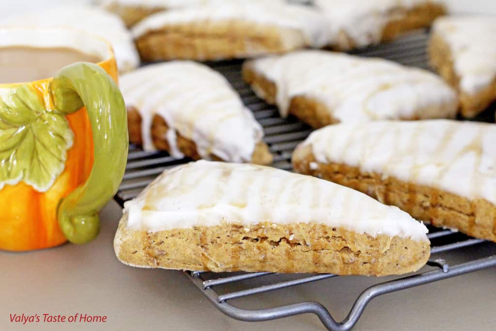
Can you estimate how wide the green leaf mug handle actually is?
3.3 cm, roughly.

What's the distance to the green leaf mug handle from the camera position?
I'd say 39.1 cm.

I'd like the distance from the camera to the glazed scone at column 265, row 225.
Around 39.9 cm.

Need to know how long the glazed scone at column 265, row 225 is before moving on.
12.6 cm.

